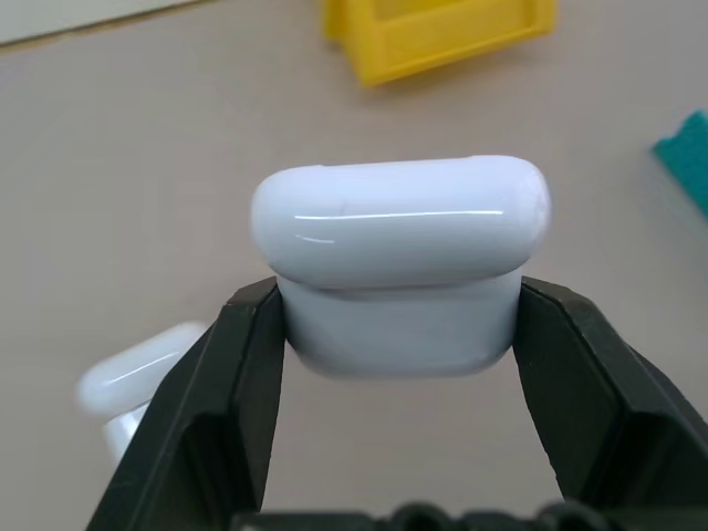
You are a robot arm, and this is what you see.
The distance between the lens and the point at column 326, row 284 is 7.8 cm.
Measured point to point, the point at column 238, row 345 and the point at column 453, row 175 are 4.6 cm apart.
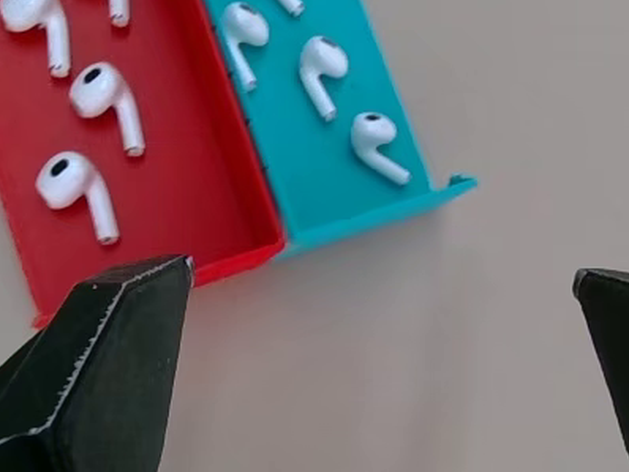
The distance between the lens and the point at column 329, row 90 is 24.5 cm.
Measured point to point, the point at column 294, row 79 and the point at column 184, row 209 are 7.0 cm apart.
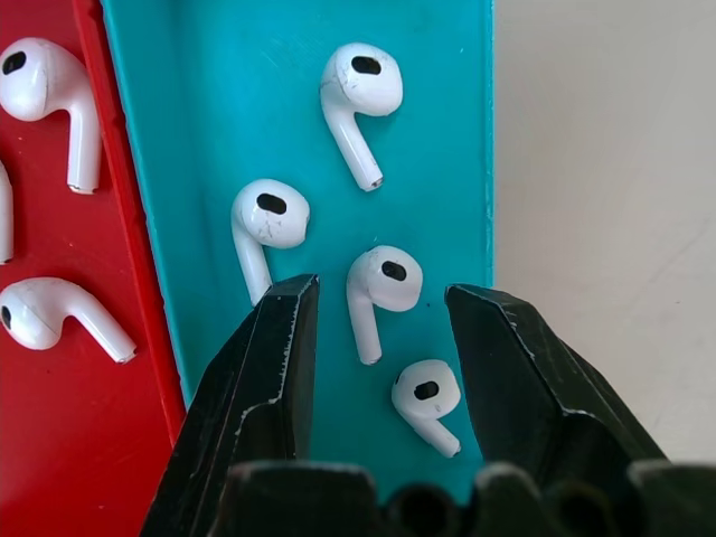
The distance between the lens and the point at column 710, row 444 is 14.3 cm.
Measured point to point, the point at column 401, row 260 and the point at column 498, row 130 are 4.1 cm apart.
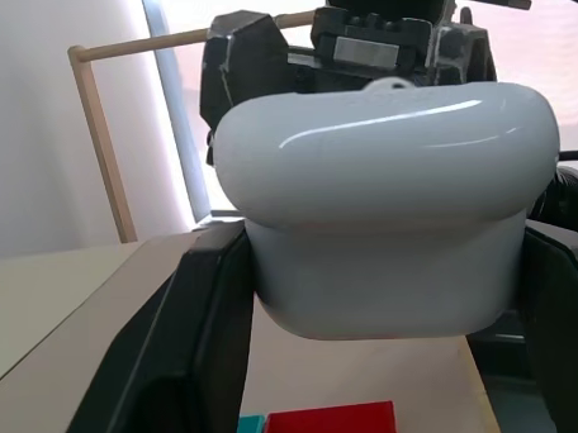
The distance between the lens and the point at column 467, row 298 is 8.6 cm.
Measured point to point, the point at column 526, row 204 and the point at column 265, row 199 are 4.2 cm apart.
